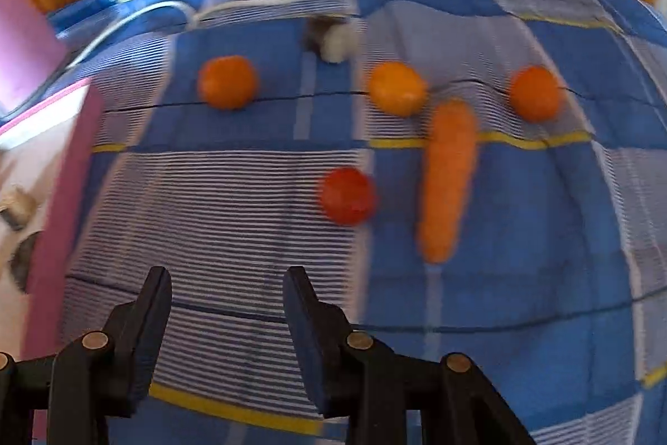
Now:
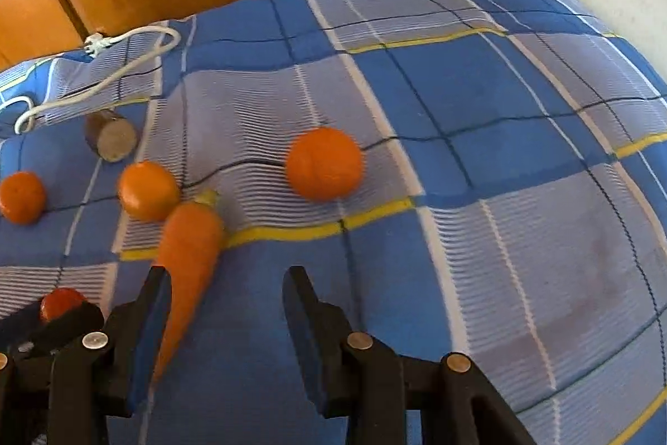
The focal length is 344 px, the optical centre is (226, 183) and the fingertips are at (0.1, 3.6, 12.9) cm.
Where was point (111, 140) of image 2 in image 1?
[337, 42]
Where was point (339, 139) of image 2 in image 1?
[549, 77]
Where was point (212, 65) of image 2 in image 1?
out of view
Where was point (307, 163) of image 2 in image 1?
[529, 90]
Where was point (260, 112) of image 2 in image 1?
[464, 46]
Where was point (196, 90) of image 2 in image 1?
[404, 15]
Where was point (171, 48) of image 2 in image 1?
out of view
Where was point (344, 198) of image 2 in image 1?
[544, 124]
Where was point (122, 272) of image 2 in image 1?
[381, 158]
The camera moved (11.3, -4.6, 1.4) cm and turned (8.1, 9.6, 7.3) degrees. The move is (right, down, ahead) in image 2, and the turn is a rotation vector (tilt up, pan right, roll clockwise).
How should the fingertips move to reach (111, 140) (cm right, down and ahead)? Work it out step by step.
In image 1: (337, 42)
Lens distortion: too large to triangulate
Depth ≈ 23.9 cm
Right of the camera ≈ -8.3 cm
Down from the camera ≈ -3.1 cm
From the fingertips = (right, down, depth) - fingertips = (-8.3, -3.1, 23.9) - (0.1, 3.6, 12.9) = (-8.4, -6.7, 11.0) cm
Between the fingers? no
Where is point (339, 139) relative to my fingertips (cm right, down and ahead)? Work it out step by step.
In image 1: (549, 77)
Lens distortion: too large to triangulate
Depth ≈ 15.7 cm
Right of the camera ≈ 5.4 cm
Down from the camera ≈ -2.1 cm
From the fingertips = (right, down, depth) - fingertips = (5.4, -2.1, 15.7) - (0.1, 3.6, 12.9) = (5.3, -5.7, 2.8) cm
Between the fingers? no
